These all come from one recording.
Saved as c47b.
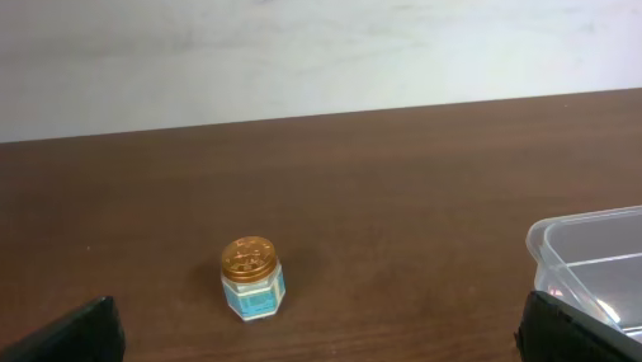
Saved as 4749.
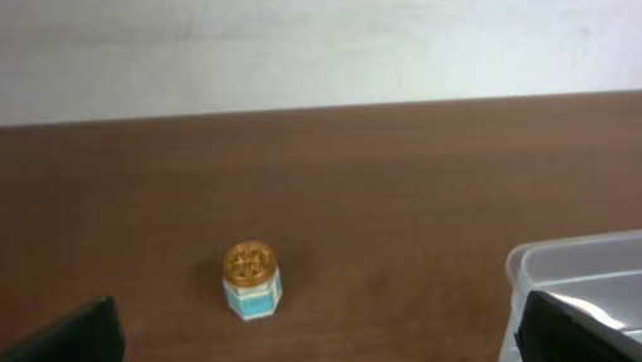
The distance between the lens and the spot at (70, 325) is 7.8 cm.
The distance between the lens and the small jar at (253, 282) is 30.2 cm.
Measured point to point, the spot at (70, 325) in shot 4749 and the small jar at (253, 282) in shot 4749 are 22.9 cm apart.
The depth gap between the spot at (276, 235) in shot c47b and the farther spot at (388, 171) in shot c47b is 8.3 cm.
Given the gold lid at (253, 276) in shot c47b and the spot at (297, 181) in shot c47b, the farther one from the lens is the spot at (297, 181) in shot c47b.
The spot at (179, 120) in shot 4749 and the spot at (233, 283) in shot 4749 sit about 38.3 cm from each other.
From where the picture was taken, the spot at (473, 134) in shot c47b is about 53.4 cm away.
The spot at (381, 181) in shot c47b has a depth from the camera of 45.6 cm.
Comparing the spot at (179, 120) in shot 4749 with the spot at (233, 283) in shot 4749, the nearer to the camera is the spot at (233, 283) in shot 4749.
